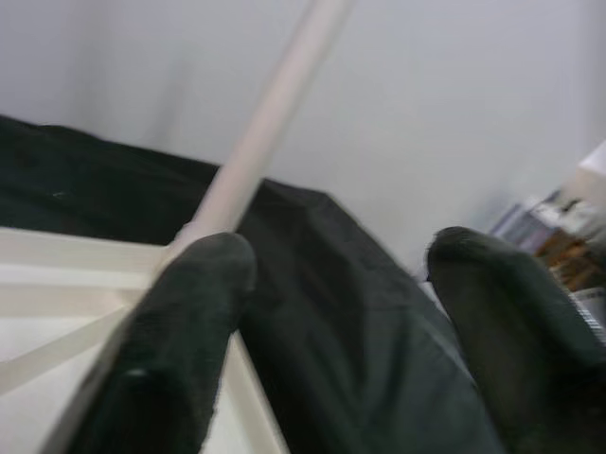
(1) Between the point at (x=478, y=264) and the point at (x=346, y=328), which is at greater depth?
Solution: point at (x=346, y=328)
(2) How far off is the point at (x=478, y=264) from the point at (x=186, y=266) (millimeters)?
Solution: 58
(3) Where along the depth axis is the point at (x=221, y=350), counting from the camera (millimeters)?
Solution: 69
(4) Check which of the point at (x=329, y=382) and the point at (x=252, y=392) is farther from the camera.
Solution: point at (x=329, y=382)
